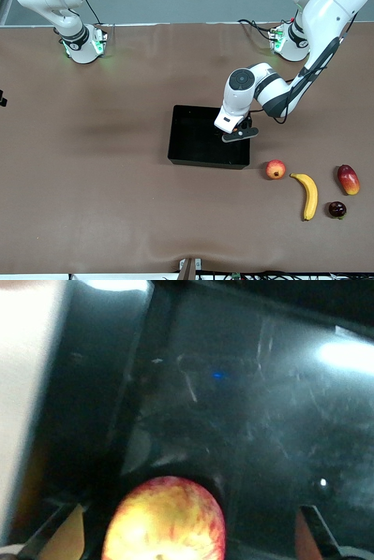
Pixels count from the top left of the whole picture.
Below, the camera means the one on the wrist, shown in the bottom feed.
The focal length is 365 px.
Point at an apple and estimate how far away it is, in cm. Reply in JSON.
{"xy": [163, 543], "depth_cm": 18.9}
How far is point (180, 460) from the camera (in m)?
0.250
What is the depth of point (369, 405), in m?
0.242
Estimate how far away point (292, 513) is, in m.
0.249
